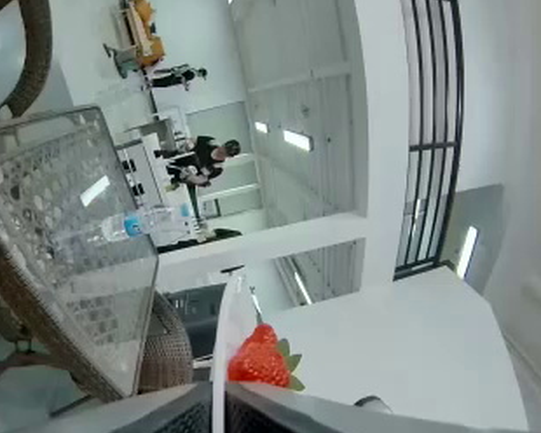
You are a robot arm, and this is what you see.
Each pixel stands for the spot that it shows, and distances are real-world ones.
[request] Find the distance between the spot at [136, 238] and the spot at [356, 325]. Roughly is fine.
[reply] around 248 centimetres
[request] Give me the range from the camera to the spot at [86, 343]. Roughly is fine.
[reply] around 36 centimetres
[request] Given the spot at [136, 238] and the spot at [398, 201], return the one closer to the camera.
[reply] the spot at [136, 238]
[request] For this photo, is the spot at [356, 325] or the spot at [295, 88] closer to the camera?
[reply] the spot at [356, 325]
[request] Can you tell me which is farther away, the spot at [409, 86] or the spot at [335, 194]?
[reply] the spot at [335, 194]
